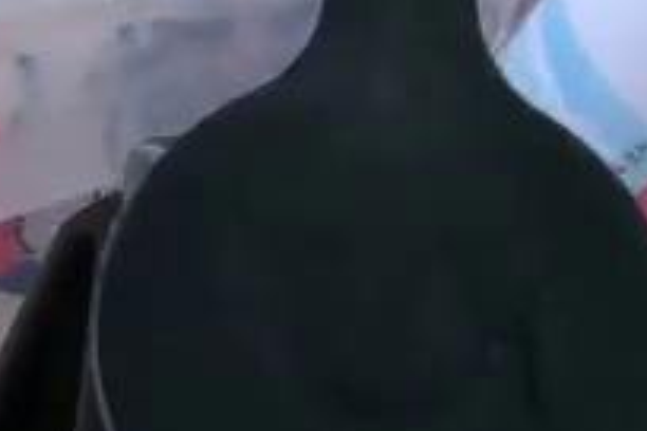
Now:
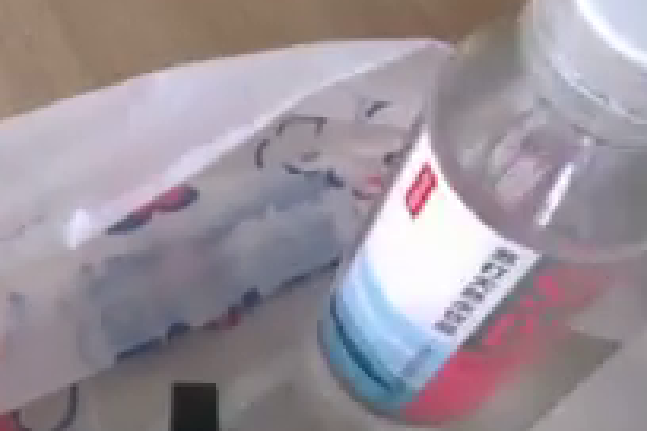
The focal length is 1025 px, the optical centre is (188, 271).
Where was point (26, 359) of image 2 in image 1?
[35, 151]
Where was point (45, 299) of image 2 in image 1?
[66, 70]
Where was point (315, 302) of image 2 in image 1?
hidden
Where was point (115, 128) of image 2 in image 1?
out of view
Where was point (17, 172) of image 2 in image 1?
out of view
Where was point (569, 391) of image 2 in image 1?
out of view
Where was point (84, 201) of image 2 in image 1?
out of view
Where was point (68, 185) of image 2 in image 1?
out of view
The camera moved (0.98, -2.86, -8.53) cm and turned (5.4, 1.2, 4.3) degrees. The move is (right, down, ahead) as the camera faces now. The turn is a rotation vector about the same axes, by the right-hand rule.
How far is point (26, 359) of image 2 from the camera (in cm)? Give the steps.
Match in image 1: (35, 151)
Lens distortion: small
With the camera's turn undone = (35, 151) rotated by (-5.4, -1.2, -4.3) degrees = (9, 260)
Disparity in y = 260 - 359 = -99 px
Pixels from centre = 260 - 271 = -11 px
Depth = (focal length × move down - pixels from centre × move ahead) / disparity = (1025 × (-2.86) - (-11) × (-8.53)) / (-99) = (-2931.5 - 93.83) / (-99) = -3025.33 / (-99) = 30.6 cm
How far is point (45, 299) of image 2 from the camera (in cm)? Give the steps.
Match in image 1: (66, 70)
Lens distortion: small
With the camera's turn undone = (66, 70) rotated by (-5.4, -1.2, -4.3) degrees = (35, 179)
Disparity in y = 179 - 299 = -120 px
Pixels from centre = 179 - 271 = -92 px
Depth = (focal length × move down - pixels from centre × move ahead) / disparity = (1025 × (-2.86) - (-92) × (-8.53)) / (-120) = (-2931.5 - 784.76) / (-120) = -3716.26 / (-120) = 31.0 cm
